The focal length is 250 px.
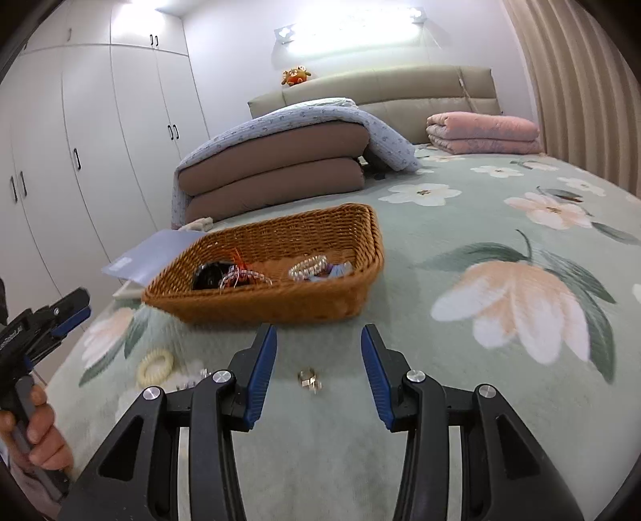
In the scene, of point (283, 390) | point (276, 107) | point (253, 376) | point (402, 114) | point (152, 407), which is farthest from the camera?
point (276, 107)

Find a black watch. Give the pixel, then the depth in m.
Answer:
[208, 275], 0.285 m

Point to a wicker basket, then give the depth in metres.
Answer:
(281, 309), 0.220 metres

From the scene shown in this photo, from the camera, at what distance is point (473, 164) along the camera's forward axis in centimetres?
72.4

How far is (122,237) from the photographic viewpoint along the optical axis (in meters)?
1.018

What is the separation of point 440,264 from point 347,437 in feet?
0.716

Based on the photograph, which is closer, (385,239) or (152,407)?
(152,407)

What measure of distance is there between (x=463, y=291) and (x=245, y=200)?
65.2 centimetres

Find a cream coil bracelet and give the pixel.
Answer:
[156, 367]

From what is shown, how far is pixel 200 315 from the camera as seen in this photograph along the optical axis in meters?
0.249

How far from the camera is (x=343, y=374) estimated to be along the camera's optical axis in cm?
18.1

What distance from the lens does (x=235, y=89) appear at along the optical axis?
1585 mm

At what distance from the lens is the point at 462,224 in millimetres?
345

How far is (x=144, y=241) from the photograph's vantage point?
1.740 feet

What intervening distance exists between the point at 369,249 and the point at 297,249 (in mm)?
163

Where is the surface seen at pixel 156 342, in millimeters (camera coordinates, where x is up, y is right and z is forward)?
(-101, -219, 266)

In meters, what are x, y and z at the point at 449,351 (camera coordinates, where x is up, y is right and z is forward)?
(-0.067, 0.104, 0.169)

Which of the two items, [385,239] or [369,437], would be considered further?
[385,239]

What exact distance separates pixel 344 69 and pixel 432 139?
87.2 centimetres

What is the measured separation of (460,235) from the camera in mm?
316

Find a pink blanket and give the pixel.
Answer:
[481,132]
